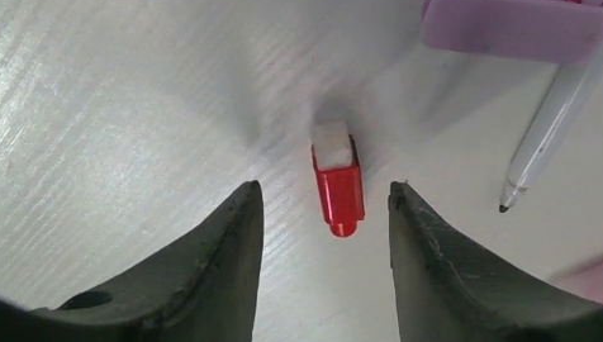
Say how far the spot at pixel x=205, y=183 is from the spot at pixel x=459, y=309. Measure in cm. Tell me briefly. ~10.7 cm
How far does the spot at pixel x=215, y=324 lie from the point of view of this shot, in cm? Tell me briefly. Depth: 8.7 cm.
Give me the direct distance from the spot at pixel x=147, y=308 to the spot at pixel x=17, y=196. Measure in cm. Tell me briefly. The distance is about 11.2 cm.
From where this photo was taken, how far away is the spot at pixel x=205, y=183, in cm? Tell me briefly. It's roughly 16.2 cm from the lens.
